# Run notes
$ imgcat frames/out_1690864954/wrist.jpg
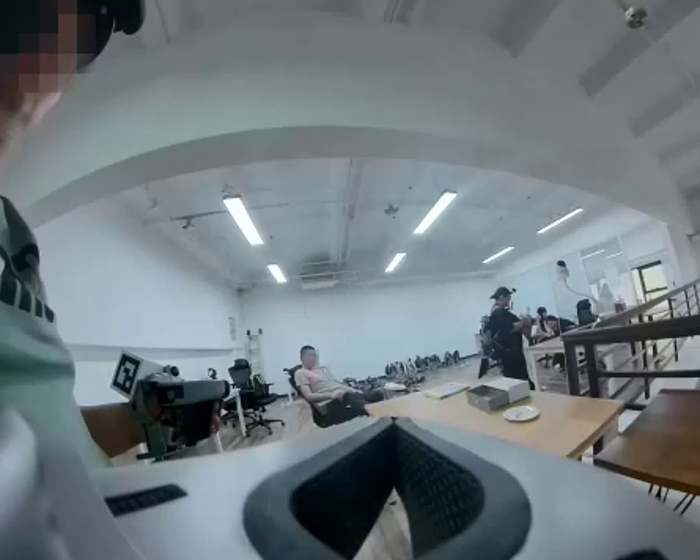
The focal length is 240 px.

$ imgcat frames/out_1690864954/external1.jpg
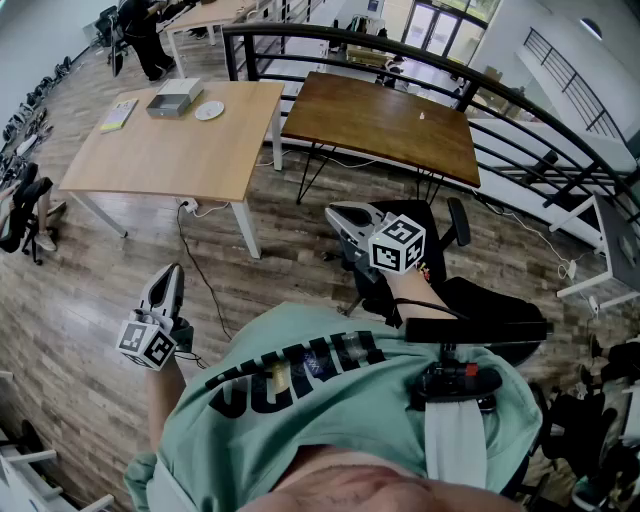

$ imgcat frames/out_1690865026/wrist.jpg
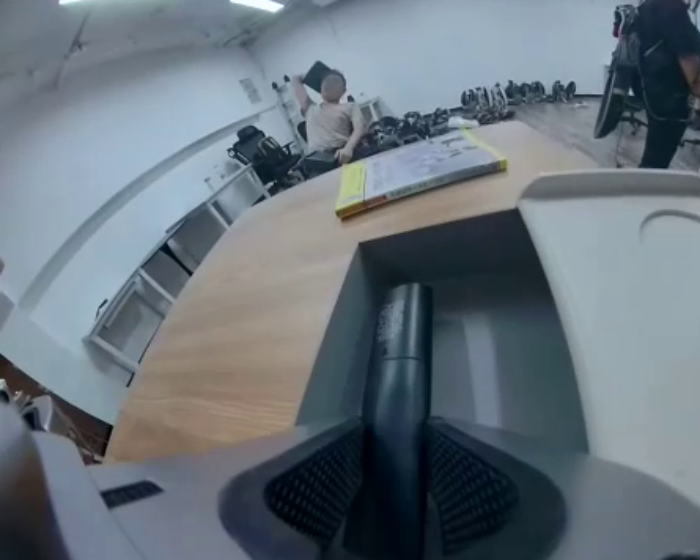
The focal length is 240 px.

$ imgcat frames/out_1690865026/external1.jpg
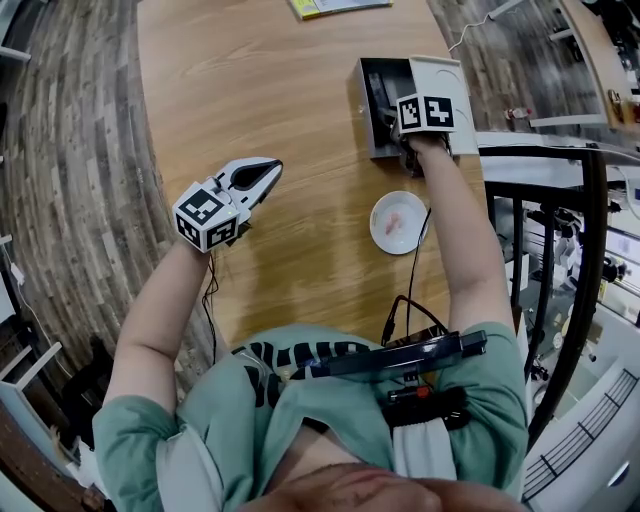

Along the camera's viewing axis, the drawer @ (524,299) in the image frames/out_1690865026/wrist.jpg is 0.5 feet out.
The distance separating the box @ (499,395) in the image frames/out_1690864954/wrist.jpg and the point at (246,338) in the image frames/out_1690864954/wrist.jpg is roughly 20.6 feet.
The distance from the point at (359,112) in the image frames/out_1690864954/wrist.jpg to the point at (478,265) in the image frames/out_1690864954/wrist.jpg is 21.2 feet.
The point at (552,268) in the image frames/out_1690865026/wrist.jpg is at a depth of 0.3 feet.
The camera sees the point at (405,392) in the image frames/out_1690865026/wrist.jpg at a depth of 0.3 feet.
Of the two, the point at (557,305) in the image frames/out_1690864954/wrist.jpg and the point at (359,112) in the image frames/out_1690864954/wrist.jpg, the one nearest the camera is the point at (359,112) in the image frames/out_1690864954/wrist.jpg.
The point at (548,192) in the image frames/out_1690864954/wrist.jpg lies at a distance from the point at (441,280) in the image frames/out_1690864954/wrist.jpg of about 11.6 feet.
